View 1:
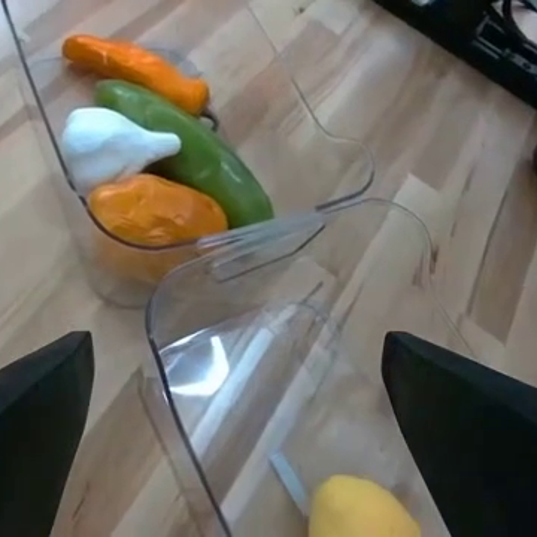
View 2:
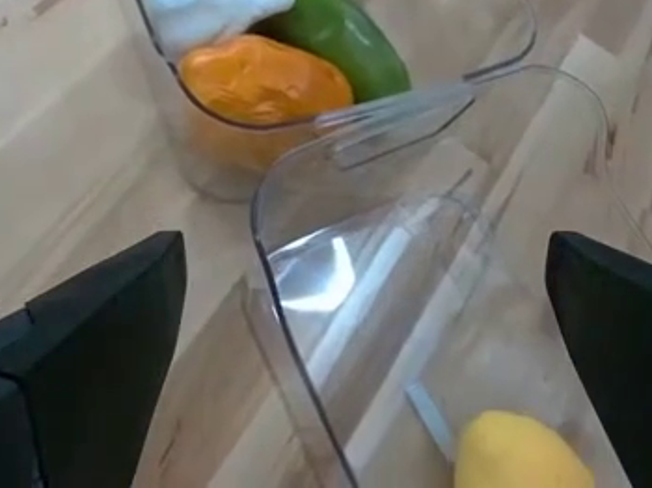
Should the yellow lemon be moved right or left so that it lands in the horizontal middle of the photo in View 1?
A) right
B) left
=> B
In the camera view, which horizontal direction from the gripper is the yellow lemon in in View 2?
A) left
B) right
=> B
